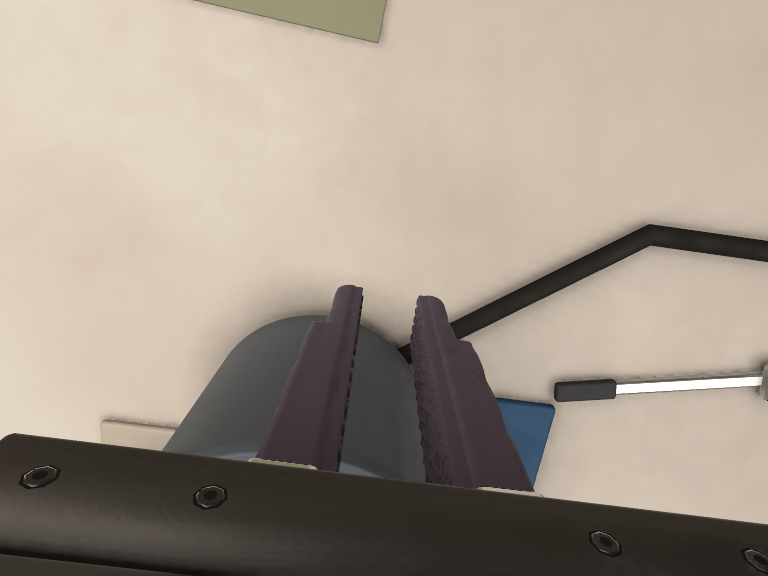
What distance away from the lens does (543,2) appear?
0.331 meters

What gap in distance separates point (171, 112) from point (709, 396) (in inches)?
20.54

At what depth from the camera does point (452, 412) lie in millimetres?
118

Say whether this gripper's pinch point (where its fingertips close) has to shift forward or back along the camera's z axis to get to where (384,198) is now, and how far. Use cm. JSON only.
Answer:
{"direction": "forward", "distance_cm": 16.6}

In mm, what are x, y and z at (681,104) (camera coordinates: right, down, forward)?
(224, -138, 351)

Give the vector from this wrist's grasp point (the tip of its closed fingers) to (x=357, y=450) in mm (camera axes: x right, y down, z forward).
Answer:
(-15, 70, 28)

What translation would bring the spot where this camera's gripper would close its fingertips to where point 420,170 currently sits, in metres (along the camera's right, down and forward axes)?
(0.027, -0.105, 0.159)

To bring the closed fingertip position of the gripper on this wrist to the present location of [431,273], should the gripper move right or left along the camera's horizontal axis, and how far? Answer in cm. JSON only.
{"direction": "right", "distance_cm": 3.9}

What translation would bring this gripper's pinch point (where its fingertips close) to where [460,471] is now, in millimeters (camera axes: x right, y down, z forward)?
(15, 26, -111)

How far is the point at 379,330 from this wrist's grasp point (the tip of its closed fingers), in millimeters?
203

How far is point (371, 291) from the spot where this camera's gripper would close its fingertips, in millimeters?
191

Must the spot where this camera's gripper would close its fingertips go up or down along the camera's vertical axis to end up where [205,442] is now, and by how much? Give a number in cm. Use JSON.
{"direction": "down", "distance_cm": 6.6}

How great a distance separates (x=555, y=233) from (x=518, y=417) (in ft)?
0.554

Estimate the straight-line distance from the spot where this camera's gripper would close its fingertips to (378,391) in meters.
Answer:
0.109

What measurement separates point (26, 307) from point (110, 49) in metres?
0.230

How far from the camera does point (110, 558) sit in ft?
0.187

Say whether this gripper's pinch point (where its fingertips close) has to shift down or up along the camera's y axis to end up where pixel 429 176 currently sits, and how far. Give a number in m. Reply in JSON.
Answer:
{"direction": "up", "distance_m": 0.101}

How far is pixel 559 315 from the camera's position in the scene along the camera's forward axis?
15.91 inches

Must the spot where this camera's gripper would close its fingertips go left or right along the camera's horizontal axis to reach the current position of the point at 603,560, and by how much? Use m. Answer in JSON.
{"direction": "right", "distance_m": 0.030}

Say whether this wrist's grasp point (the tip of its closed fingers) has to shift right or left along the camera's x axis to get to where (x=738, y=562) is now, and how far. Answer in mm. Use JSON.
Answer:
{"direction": "right", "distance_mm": 52}
